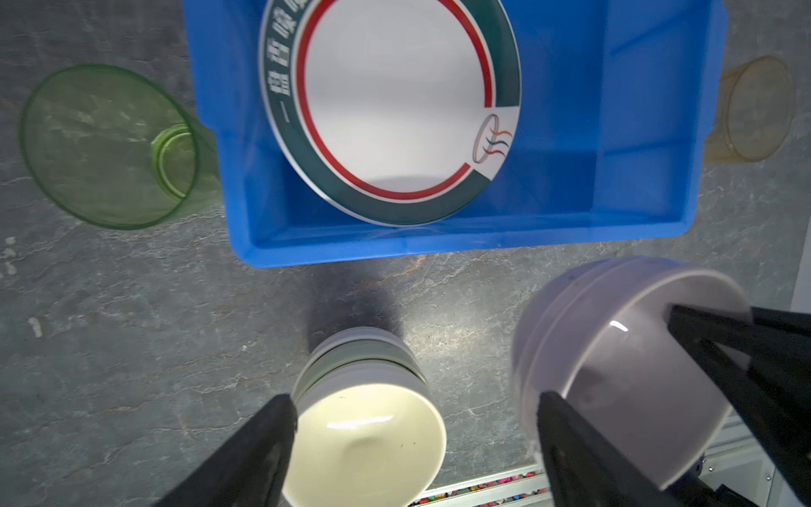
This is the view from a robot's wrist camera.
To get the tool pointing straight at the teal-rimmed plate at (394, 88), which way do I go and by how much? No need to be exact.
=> Go 0.01 m to the left and 0.09 m up.
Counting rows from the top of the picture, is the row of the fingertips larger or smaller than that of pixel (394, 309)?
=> The row number is larger for the fingertips.
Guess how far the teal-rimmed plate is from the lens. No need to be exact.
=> It's roughly 0.23 m from the lens.
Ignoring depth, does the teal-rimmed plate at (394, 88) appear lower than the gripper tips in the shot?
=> No.
